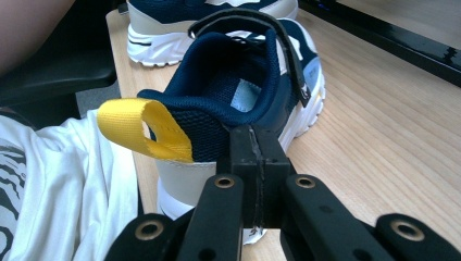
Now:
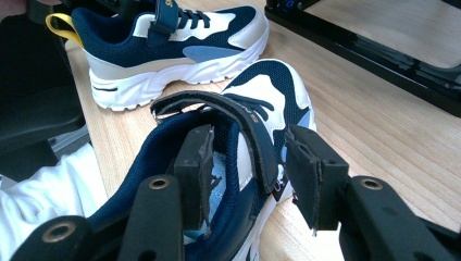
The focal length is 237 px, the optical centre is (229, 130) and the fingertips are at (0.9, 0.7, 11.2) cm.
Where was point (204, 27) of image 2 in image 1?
out of view
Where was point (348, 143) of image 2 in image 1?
[361, 106]
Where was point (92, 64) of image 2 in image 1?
[133, 18]
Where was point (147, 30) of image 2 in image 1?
out of view
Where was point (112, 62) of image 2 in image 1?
[152, 16]
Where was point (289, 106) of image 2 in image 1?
[303, 47]
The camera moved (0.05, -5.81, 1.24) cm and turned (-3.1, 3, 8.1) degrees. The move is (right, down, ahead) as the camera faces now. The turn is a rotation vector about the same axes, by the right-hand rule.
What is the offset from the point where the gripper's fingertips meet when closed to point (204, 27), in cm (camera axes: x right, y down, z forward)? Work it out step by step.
In image 1: out of view, so can't triangulate
Estimated depth ≈ 24.9 cm
Right of the camera = (x - centre x) × depth / focal length = (204 - 229) × 24.9 / 237 = -2.6 cm
Down from the camera = (y - centre y) × depth / focal length = (27 - 130) × 24.9 / 237 = -10.8 cm
From the fingertips = (right, down, depth) - fingertips = (-2.6, -10.8, 24.9) - (0.9, 0.7, 11.2) = (-3.5, -11.5, 13.7) cm
If I closed now, would that point be between the fingertips? no
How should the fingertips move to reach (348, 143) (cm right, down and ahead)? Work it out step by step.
In image 1: (361, 106)
Lens distortion: small
Without the rotation = (361, 106) rotated by (3.1, -3, -8.1) degrees = (341, 77)
Parallax in y = 77 - 143 = -66 px
Pixels from centre = 77 - 130 = -53 px
Depth = (focal length × move down - pixels from centre × move ahead) / parallax = (237 × (-5.81) - (-53) × 1.24) / (-66) = (-1376.97 - (-65.72)) / (-66) = -1311.25 / (-66) = 19.9 cm
Right of the camera = (x - centre x) × depth / focal length = (348 - 229) × 19.9 / 237 = 10.0 cm
Down from the camera = (y - centre y) × depth / focal length = (143 - 130) × 19.9 / 237 = 1.1 cm
From the fingertips = (right, down, depth) - fingertips = (10.0, 1.1, 19.9) - (0.9, 0.7, 11.2) = (9.1, 0.4, 8.7) cm
If I closed now, would that point be between the fingertips? no
